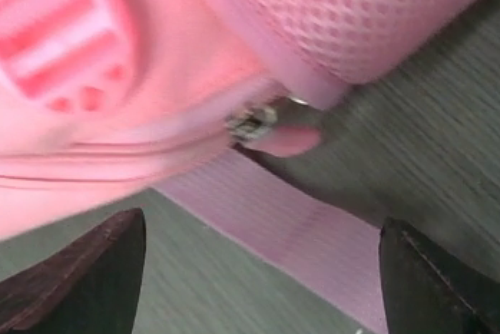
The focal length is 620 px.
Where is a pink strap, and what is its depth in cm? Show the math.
Location: (290, 244)
Edge pixels: (270, 263), (312, 198)
Apparent size = √((312 - 270)² + (263 - 198)²) = 77 px
True size ≈ 2.7 cm
Distance from the camera = focal length × true size / apparent size = 620 × 2.7 / 77 = 21.7 cm
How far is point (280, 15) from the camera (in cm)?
13.0
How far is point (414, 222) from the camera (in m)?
0.19
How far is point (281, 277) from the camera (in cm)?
20.8
